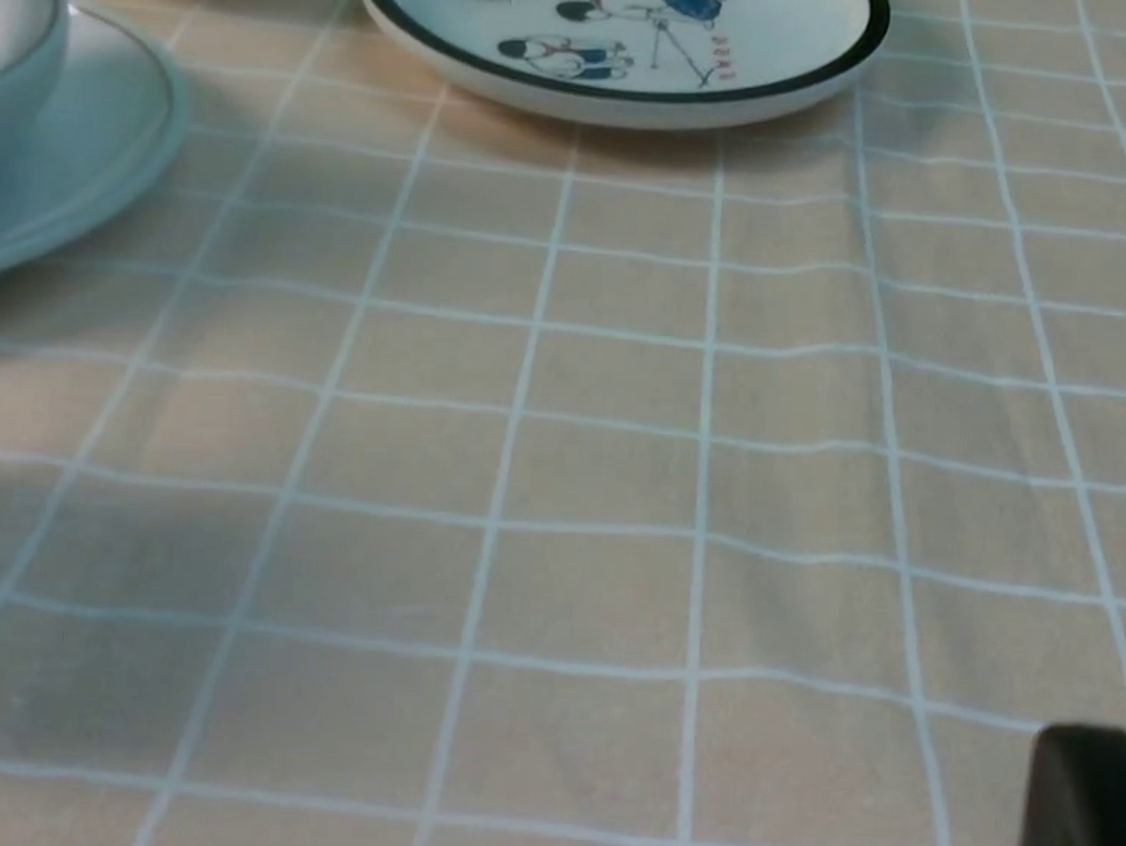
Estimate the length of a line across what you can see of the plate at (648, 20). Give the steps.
True span ≈ 17.6 cm
Edge pixels: (376, 20), (887, 20)
Span in the image = 887 - 376 = 511 px
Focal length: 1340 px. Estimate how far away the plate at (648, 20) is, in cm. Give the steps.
Depth = focal length × true span / span in the image = 1340 × 17.6 / 511 = 46.2 cm
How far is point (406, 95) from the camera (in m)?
0.453
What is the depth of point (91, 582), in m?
0.287
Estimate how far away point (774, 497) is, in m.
0.325
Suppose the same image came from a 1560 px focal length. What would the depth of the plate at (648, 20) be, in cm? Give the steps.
Depth = focal length × true span / span in the image = 1560 × 17.6 / 511 = 53.7 cm
